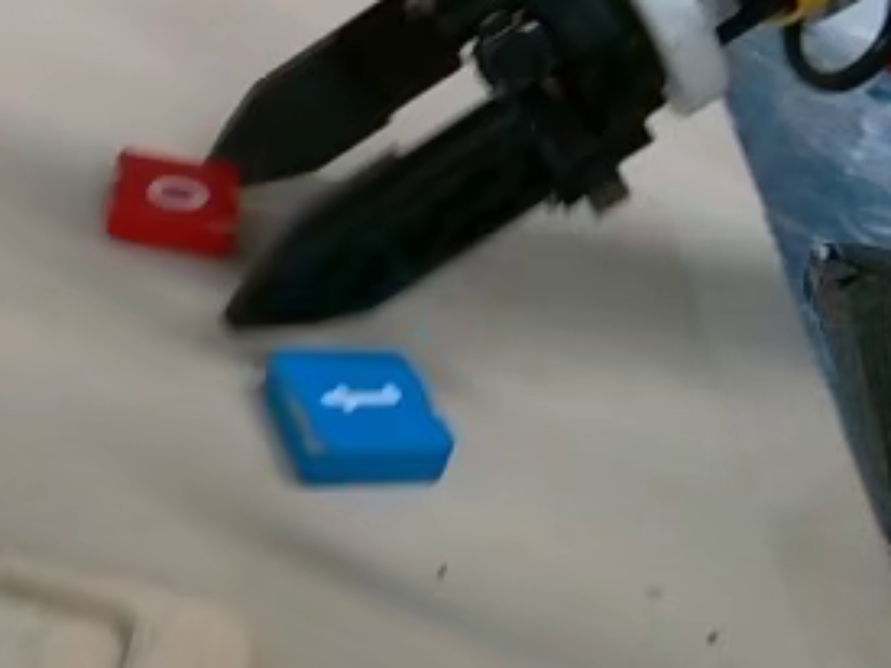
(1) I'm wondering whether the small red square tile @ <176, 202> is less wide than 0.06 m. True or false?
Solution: true
